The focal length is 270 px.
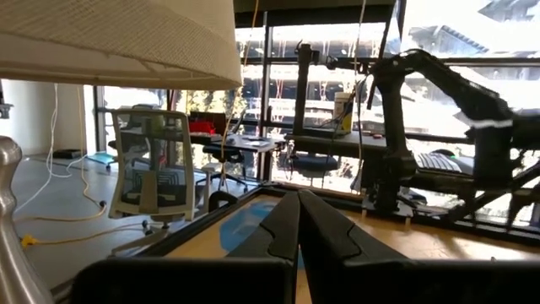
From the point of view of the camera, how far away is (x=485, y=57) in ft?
9.167

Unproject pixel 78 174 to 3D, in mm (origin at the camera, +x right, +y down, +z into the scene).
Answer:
(-2422, 246, 3382)

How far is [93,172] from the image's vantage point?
3.496m

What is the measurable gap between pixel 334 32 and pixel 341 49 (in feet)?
0.720

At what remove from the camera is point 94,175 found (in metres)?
3.398

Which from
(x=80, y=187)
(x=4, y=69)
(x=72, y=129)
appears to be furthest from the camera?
(x=72, y=129)

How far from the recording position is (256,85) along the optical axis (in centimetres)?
357.7

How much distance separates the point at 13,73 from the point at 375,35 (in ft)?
11.454

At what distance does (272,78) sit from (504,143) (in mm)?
3173

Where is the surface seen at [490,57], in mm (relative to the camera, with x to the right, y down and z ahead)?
(2247, -997, 2780)

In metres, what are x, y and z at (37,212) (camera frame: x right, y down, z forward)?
(-2.047, 0.502, 2.351)

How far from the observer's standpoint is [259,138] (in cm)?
262.0

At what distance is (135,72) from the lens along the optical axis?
217 mm

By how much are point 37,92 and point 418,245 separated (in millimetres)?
4353

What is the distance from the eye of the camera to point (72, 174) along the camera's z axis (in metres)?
3.365

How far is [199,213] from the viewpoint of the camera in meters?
1.808

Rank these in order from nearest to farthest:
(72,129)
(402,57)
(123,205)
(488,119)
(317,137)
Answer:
(488,119) → (402,57) → (317,137) → (123,205) → (72,129)

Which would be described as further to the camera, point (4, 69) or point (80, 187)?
point (80, 187)

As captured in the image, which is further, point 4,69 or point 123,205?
point 123,205

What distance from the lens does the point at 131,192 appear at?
171.1cm

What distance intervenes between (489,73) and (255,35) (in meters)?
2.681

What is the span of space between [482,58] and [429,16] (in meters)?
0.697
